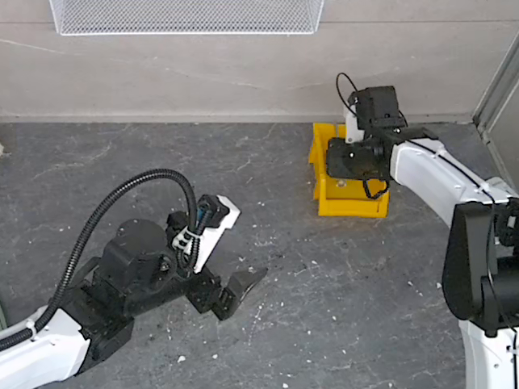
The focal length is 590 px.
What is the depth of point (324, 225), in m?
1.066
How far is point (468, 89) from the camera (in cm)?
122.2
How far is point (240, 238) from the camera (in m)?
1.056
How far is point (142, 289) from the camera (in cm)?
65.8
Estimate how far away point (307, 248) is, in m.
1.042
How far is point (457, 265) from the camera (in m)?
0.629
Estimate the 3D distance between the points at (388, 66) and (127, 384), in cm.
77.8
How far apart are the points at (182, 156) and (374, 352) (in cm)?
50.0
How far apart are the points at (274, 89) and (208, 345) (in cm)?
56.0
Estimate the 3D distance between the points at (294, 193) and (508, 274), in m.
0.521
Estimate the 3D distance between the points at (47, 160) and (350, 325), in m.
0.644
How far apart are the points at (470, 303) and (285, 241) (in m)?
0.452
